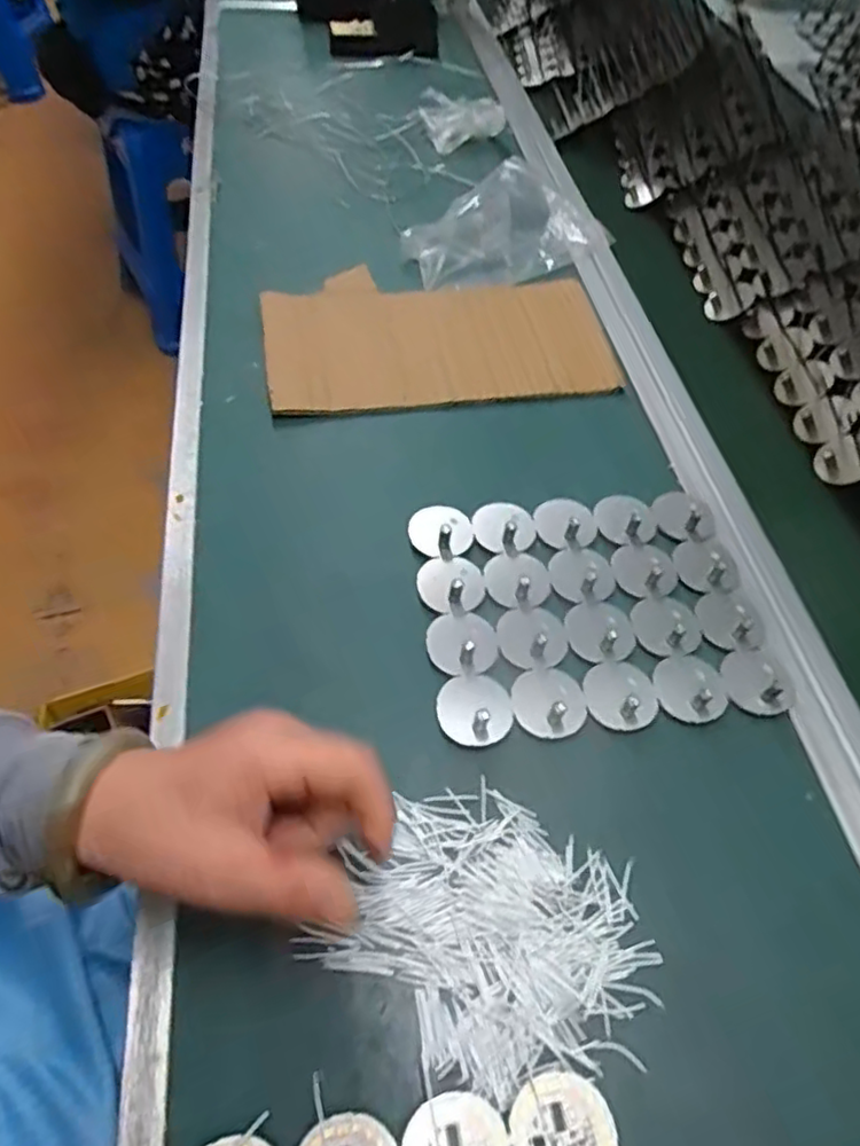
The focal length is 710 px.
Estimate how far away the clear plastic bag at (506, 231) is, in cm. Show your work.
Endpoints: (422, 286), (565, 197)
Physical size ≈ 16.6 cm
Apparent size = √((565 - 422)² + (286 - 197)²) = 168 px
Depth = focal length × physical size / apparent size = 710 × 16.6 / 168 = 70.2 cm
